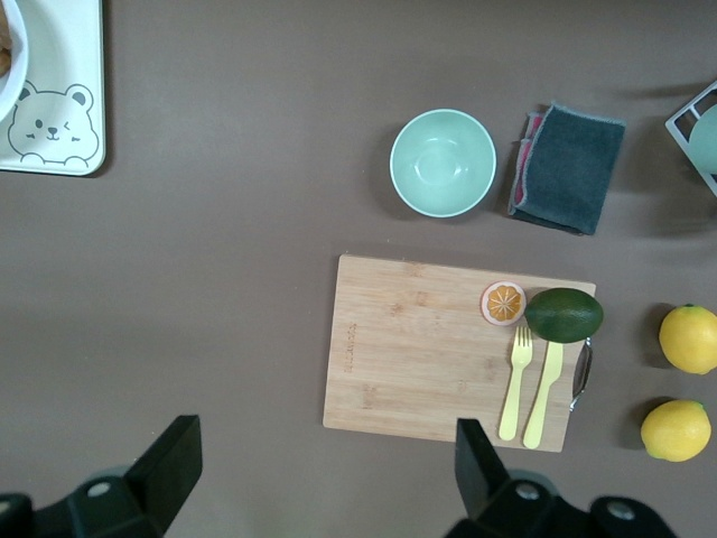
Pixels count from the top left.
The approach-axis offset between the TCP and the cutting board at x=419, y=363 is 397 millimeters.
Relative to the jaws, the side-to-side position of the cutting board is 91 millimeters to the right.
